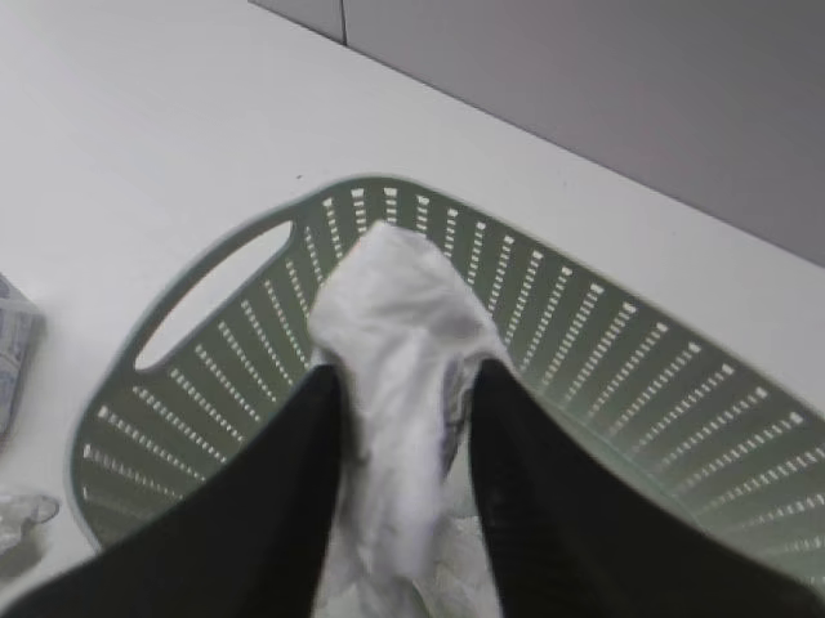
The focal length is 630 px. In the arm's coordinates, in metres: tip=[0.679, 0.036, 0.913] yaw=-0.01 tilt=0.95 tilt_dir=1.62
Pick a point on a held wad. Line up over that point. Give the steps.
Held wad: pixel (401, 388)
Where the gripper would land: (409, 418)
Offset right in the picture ≈ 0.000 m
Offset up in the picture ≈ 0.004 m
Picture right, in the arm's axes = (cos(yaw), sin(yaw)) = (cos(-0.01), sin(-0.01)) = (1.000, -0.010)
Picture up, in the arm's axes = (-sin(yaw), cos(yaw)) = (0.010, 1.000)
Move = offset right × picture right + offset up × picture up = 0.000 × (1.000, -0.010) + 0.004 × (0.010, 1.000) = (0.000, 0.004) m
New position = tip + move = (0.679, 0.036) + (0.000, 0.004) = (0.679, 0.040) m
Length of the move = √(0.000² + 0.004²) = 0.004 m
Already lined up (within 0.02 m)? 0.004 < 0.02, so yes
